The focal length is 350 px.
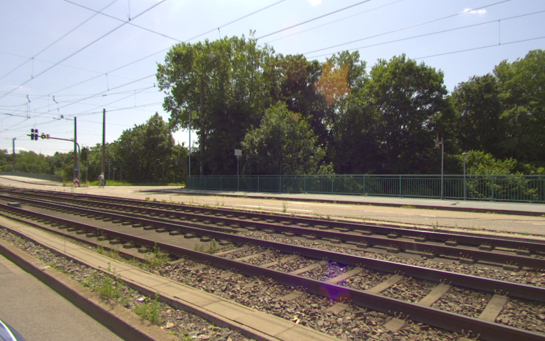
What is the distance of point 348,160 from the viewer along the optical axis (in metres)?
40.7

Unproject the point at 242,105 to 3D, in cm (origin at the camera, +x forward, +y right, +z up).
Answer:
(3545, -298, 639)

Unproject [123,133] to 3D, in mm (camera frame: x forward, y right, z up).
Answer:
(64879, -26820, 6544)

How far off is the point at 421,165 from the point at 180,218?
3161 cm

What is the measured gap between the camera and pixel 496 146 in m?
42.3

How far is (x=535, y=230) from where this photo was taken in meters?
8.44

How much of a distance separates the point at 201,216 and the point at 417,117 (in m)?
30.0

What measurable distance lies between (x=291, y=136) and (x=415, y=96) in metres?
17.1

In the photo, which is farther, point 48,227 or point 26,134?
point 26,134

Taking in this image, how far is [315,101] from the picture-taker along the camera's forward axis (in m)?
44.4

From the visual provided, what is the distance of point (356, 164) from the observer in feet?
136

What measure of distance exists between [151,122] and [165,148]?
5580 mm

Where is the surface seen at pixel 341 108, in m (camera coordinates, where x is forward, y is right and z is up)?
(51.14, 10.22, 8.96)

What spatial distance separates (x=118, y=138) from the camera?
2484 inches

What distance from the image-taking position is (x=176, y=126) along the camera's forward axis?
141 feet

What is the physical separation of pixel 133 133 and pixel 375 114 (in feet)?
142

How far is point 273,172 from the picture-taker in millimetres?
29422

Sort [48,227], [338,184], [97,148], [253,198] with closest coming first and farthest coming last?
[48,227]
[253,198]
[338,184]
[97,148]

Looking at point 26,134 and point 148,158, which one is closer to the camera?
point 26,134

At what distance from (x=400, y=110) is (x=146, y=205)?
27732 mm

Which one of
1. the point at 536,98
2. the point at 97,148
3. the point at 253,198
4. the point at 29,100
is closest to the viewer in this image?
the point at 253,198

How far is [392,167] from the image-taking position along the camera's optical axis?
122ft

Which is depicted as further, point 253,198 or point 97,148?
point 97,148
